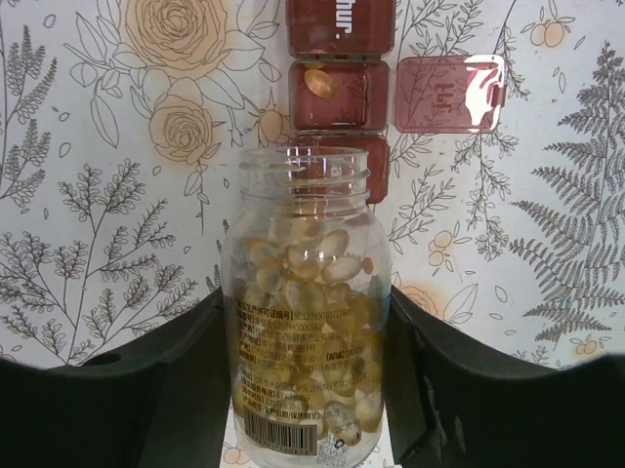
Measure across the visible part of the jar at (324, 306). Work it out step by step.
Real span ≈ 4.8 cm
Edge pixels: (225, 306), (388, 306)
Span in pixels = 388 − 225 = 163 px
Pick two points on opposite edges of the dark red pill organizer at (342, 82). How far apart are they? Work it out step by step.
Real span ≈ 7.9 cm
Edge pixels: (290, 101), (504, 101)
Span in pixels = 504 − 290 = 214 px
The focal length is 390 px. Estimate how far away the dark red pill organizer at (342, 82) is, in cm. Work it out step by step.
Depth = focal length × real span ÷ span in pixels = 390 × 7.9 ÷ 214 = 14.4 cm
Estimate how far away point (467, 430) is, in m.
0.061
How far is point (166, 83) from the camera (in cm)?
15.5
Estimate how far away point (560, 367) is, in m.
0.229
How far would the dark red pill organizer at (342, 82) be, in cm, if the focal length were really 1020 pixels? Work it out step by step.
Depth = focal length × real span ÷ span in pixels = 1020 × 7.9 ÷ 214 = 37.7 cm
